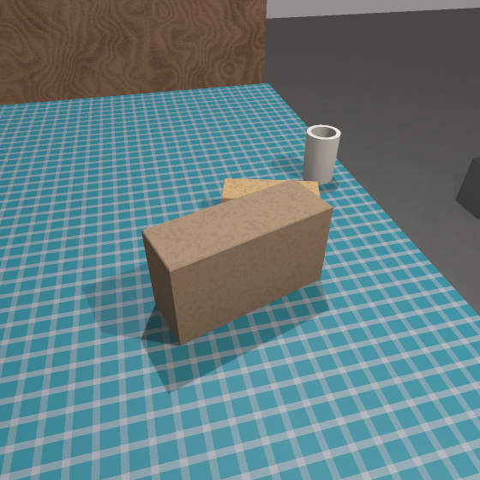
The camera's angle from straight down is 50°.
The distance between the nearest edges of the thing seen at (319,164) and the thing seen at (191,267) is 11.2 cm.
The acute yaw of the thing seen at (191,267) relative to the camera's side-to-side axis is 32°.
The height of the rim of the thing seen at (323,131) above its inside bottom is 4.9 cm.
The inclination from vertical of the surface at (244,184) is 90°.
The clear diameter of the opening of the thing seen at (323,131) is 2.6 cm.
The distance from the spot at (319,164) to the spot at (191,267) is 23.2 cm.
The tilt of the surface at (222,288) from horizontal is 90°.
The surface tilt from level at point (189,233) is 0°.
